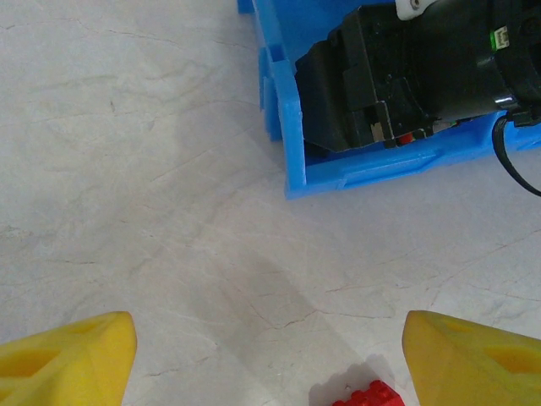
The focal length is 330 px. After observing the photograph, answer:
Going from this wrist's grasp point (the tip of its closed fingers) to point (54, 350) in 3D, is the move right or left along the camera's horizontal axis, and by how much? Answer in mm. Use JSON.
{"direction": "left", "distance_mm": 45}

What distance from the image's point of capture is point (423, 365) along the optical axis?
3.24 inches

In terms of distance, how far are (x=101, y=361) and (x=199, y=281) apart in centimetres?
19.4

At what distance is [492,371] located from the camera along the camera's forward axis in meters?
0.060

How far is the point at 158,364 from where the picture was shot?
253mm

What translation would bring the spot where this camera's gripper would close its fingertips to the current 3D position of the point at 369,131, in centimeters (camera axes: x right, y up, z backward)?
(5.5, 7.4, -8.6)

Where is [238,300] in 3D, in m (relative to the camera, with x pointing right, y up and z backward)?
(-0.021, -0.077, -0.264)

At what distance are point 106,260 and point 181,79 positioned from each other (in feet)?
0.574

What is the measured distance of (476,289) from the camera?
0.266 meters

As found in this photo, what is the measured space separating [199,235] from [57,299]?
0.404ft

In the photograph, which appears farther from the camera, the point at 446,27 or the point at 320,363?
the point at 320,363

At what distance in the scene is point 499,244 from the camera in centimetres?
27.4

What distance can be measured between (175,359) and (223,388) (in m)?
0.043

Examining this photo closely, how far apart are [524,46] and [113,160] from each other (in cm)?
28.5

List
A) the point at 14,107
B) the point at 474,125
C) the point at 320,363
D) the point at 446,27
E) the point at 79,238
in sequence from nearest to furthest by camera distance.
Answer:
the point at 446,27 → the point at 474,125 → the point at 320,363 → the point at 79,238 → the point at 14,107

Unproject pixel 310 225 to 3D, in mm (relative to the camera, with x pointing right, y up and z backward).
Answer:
(38, -18, -278)

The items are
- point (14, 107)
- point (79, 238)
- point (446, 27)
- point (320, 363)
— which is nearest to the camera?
point (446, 27)

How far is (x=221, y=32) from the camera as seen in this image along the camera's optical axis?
0.319 metres

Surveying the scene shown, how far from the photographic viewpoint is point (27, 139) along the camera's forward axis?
29.3cm

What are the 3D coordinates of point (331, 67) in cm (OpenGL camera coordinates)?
(3.6, 7.5, -18.0)

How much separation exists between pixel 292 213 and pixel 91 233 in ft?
0.554

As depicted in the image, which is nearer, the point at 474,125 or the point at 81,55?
the point at 474,125

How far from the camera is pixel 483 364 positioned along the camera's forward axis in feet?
0.204

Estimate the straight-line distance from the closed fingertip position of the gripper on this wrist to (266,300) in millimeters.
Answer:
176

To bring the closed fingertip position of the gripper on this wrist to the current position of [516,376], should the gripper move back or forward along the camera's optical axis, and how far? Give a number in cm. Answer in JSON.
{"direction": "back", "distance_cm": 3.3}

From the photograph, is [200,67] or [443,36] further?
[200,67]

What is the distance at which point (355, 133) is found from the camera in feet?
0.593
